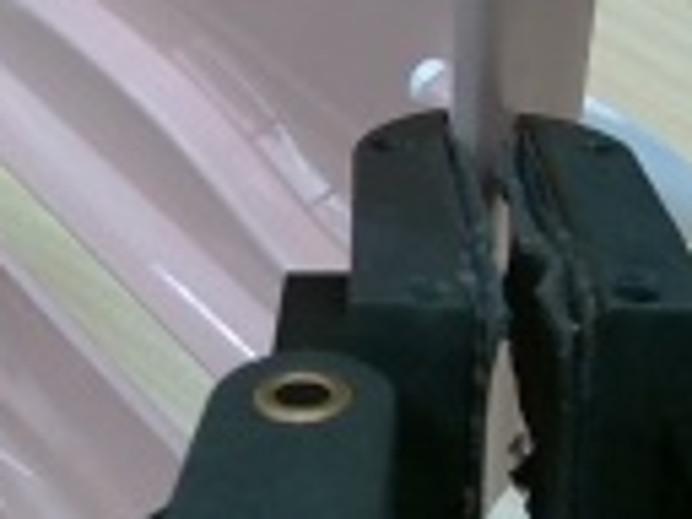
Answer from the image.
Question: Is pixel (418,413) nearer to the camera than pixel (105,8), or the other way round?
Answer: pixel (418,413)

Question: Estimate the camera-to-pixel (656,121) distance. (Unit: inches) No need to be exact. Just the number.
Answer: 17

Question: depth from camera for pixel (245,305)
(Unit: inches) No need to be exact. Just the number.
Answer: 9

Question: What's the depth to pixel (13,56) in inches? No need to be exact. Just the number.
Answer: 10

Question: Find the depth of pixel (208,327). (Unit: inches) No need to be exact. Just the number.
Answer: 9

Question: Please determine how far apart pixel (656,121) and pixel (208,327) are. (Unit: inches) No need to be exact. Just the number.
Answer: 10

